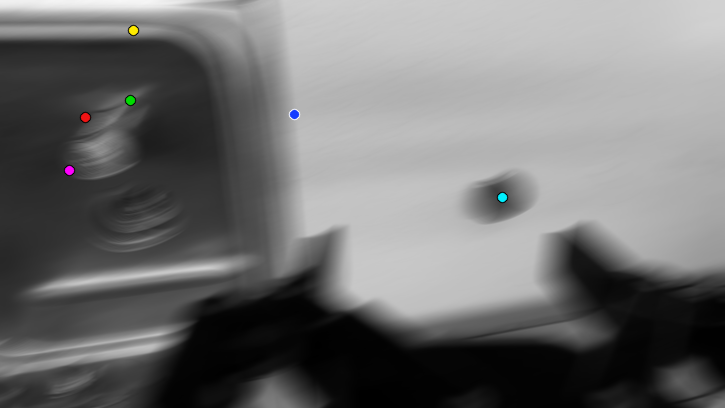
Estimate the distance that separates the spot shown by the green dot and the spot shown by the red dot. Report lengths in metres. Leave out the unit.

0.065

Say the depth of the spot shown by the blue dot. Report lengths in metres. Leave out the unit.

0.507

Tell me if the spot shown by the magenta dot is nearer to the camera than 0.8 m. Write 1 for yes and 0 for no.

1

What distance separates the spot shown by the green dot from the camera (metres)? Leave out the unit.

0.574

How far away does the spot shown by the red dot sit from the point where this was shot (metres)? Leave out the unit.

0.571

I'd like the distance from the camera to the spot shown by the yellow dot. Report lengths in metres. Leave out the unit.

0.427

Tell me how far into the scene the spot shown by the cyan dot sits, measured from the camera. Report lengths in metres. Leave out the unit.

0.594

